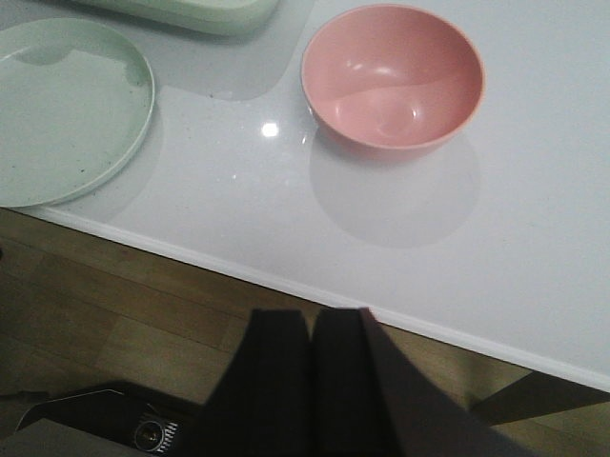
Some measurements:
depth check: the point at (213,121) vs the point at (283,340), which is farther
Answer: the point at (213,121)
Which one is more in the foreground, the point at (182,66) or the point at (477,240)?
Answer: the point at (477,240)
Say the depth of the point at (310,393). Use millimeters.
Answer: about 82 millimeters
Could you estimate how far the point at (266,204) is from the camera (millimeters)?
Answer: about 369 millimeters
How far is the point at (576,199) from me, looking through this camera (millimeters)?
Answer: about 367 millimeters
